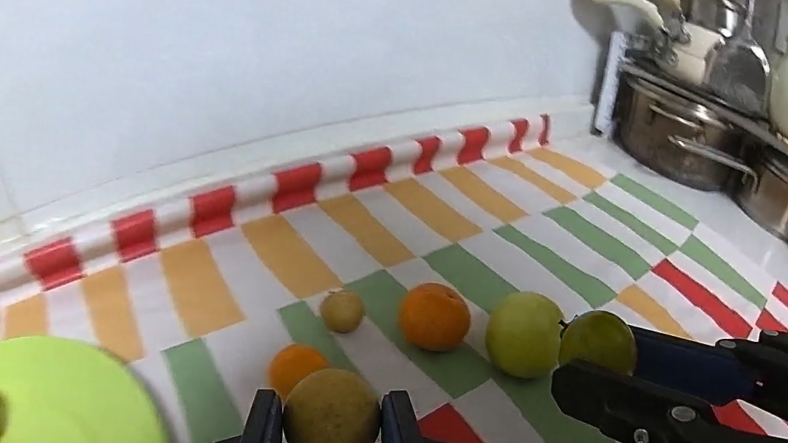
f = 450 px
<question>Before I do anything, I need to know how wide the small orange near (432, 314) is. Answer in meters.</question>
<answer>0.042 meters</answer>
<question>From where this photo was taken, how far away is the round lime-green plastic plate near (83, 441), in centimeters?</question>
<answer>20.8 centimeters</answer>
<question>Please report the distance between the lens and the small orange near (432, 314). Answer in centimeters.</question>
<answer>25.0 centimeters</answer>
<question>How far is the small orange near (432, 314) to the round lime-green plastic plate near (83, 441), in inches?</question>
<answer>8.1 inches</answer>
